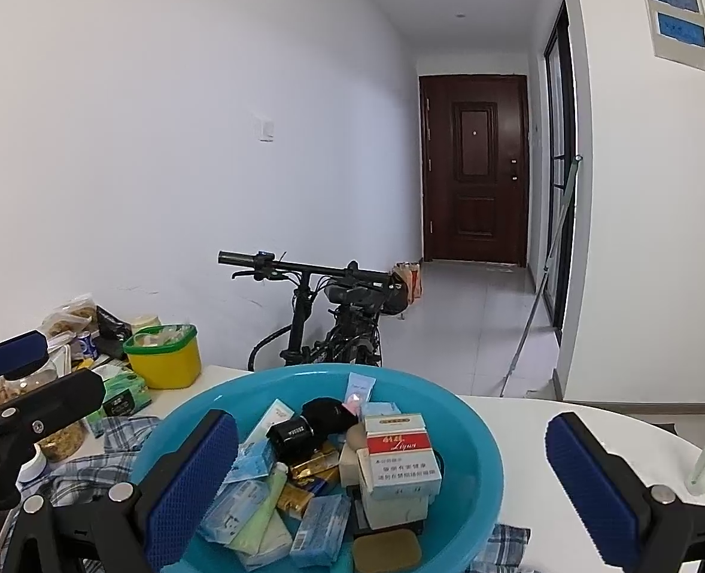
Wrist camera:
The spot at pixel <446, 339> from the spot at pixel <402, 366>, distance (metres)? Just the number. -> 0.447
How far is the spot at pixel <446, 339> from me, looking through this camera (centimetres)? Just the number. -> 235.9
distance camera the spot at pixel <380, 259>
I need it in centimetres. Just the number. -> 281.1
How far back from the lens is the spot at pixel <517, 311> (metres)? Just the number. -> 2.700
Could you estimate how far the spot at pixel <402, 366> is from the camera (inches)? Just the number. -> 82.0
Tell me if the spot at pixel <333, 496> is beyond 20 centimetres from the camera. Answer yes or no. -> Yes
